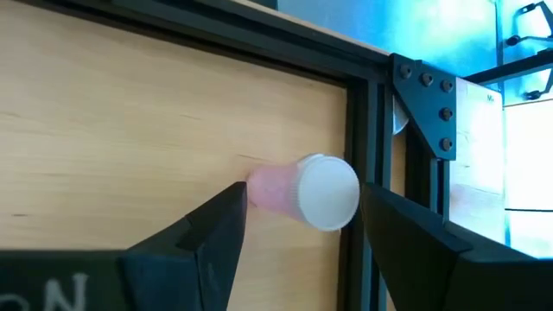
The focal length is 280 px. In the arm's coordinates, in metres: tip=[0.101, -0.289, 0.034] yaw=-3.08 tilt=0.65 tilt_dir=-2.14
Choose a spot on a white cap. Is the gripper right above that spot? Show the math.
White cap: pixel (304, 190)
Where the gripper would land: (302, 202)
Offset right in the picture ≈ -0.005 m
Offset up in the picture ≈ 0.004 m
Picture right, in the arm's axes = (cos(yaw), sin(yaw)) = (cos(-3.08), sin(-3.08)) = (-0.998, -0.062)
Picture up, in the arm's axes = (-sin(yaw), cos(yaw)) = (0.062, -0.998)
Move = offset right × picture right + offset up × picture up = -0.005 × (-0.998, -0.062) + 0.004 × (0.062, -0.998) = (0.005, -0.004) m
Goal = tip + move = (0.101, -0.289) + (0.005, -0.004) = (0.106, -0.293) m
Length of the move = √(0.005² + (-0.004)²) = 0.006 m
Lined up (within 0.02 m)? 0.006 < 0.02, so yes
